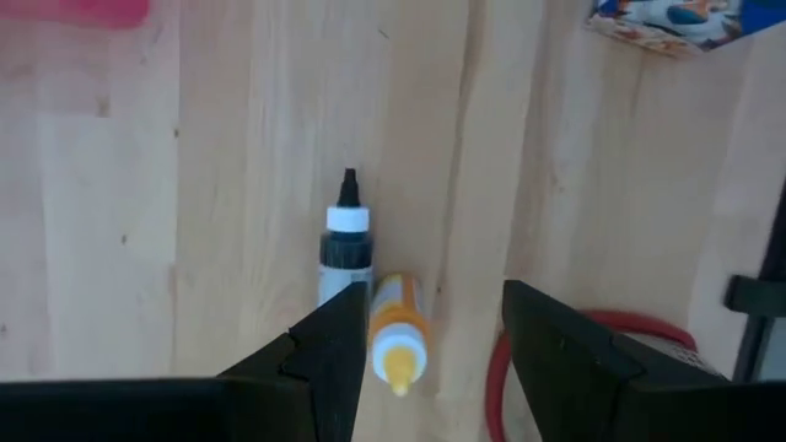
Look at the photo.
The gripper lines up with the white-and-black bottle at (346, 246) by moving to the left.
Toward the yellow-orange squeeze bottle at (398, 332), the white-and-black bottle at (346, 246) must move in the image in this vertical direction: down.
